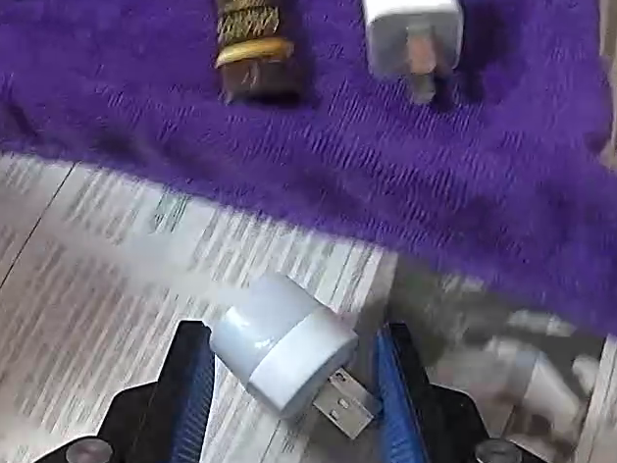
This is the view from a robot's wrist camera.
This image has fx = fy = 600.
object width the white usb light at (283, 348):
2.2 cm
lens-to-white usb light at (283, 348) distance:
10.7 cm
